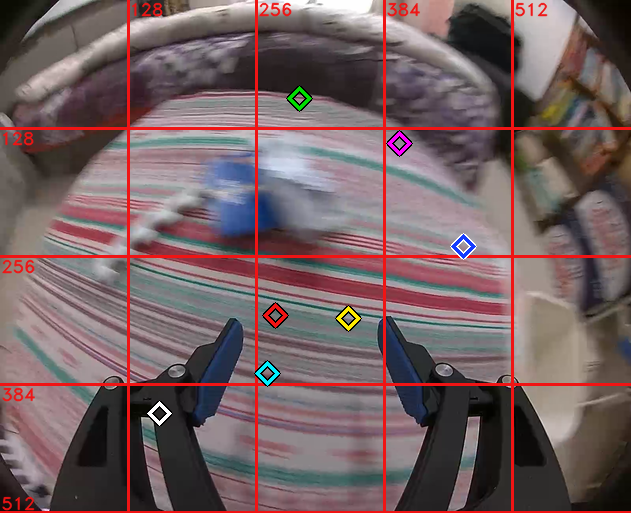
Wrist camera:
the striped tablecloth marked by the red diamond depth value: 186mm
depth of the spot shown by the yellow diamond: 190mm
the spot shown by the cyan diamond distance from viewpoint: 165mm
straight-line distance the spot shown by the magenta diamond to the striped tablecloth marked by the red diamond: 295mm
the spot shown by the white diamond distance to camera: 51mm
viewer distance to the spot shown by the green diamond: 335mm
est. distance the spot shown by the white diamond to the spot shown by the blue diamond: 292mm
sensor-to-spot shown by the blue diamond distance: 235mm
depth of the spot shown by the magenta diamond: 311mm
